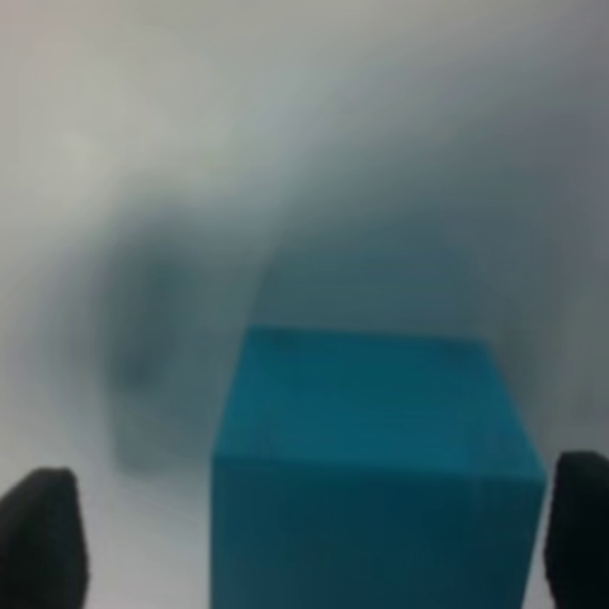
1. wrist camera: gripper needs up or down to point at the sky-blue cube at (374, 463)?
up
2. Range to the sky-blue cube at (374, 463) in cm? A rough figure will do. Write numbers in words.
ten centimetres
